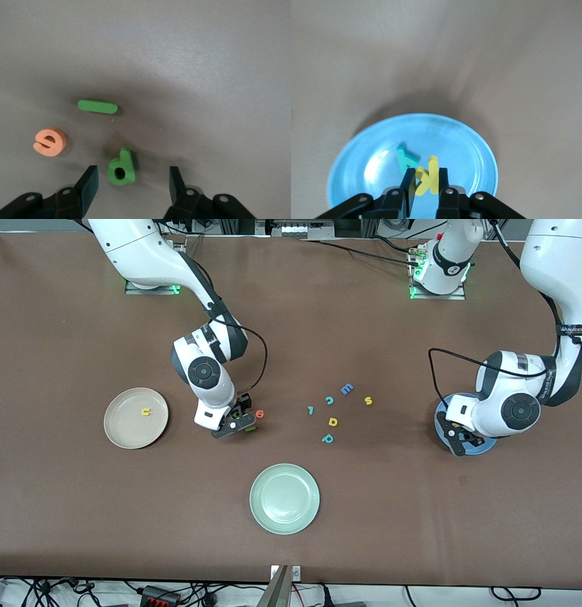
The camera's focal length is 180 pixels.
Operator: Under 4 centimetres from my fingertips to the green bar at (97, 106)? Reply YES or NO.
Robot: NO
